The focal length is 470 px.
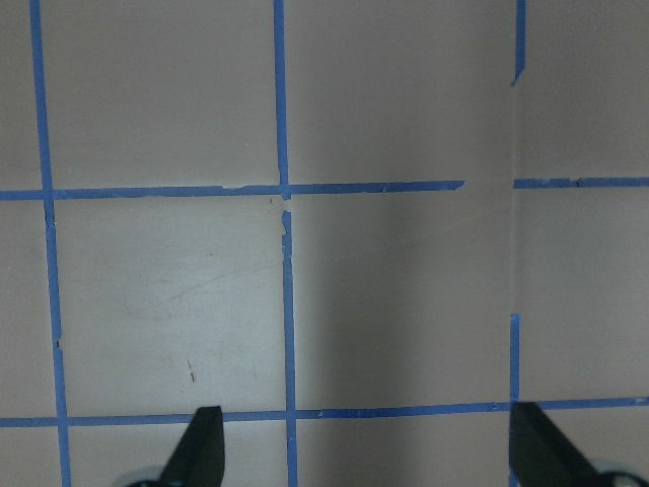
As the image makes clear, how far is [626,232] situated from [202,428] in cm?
51.0

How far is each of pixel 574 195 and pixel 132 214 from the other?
45.7 centimetres

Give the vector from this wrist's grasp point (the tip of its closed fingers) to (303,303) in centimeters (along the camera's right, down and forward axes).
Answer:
(-3.7, 0.4, 33.1)

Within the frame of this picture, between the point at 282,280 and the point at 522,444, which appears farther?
the point at 282,280

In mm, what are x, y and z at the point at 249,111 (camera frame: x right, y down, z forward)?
(-78, -135, 474)

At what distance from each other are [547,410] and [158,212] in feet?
1.516

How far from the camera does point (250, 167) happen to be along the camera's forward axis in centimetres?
47.9

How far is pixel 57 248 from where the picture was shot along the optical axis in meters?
0.479

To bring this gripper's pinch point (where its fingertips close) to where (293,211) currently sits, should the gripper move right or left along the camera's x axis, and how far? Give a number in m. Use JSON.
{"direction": "left", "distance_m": 0.047}

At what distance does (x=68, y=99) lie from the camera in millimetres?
468

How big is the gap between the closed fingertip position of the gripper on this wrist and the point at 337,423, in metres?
0.367

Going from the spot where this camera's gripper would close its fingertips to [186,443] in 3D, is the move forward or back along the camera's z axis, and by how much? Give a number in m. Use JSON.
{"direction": "back", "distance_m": 0.039}

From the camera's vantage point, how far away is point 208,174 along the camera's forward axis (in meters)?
0.478

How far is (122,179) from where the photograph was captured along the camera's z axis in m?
0.476

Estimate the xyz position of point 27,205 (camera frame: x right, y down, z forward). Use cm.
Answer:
(-30.3, -4.1, 47.5)

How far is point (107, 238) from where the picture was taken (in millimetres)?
480

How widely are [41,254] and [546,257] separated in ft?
1.714

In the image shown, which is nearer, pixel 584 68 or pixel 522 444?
pixel 522 444

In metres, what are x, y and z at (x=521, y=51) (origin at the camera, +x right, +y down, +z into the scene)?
(0.197, -0.197, 0.477)

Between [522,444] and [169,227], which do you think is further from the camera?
[169,227]

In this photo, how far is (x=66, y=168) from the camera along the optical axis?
473 millimetres

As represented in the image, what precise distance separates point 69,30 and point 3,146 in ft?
0.436

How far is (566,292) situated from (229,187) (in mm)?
370

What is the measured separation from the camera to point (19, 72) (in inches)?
18.29

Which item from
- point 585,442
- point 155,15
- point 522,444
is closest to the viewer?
point 522,444

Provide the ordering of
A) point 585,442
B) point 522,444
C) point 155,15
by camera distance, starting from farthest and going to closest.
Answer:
point 585,442, point 155,15, point 522,444

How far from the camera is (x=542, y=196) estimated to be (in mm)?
489
